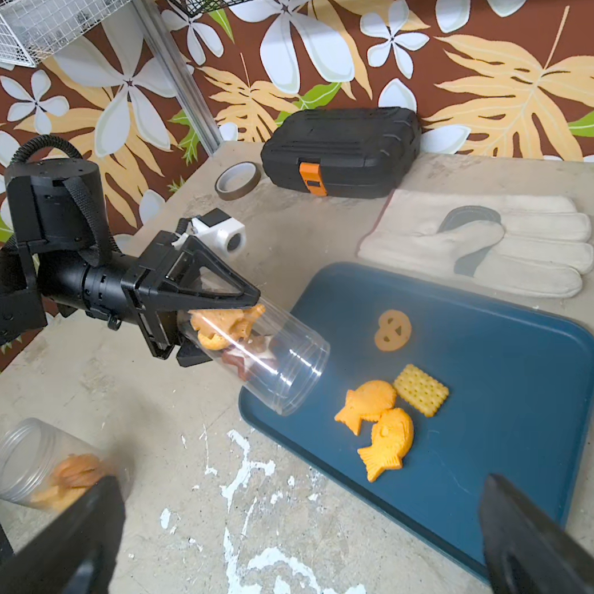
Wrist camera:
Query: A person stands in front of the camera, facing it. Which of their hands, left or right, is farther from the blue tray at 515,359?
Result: Right.
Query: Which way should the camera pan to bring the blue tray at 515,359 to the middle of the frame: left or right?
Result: Right.
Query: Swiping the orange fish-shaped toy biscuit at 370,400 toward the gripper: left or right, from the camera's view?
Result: Left.
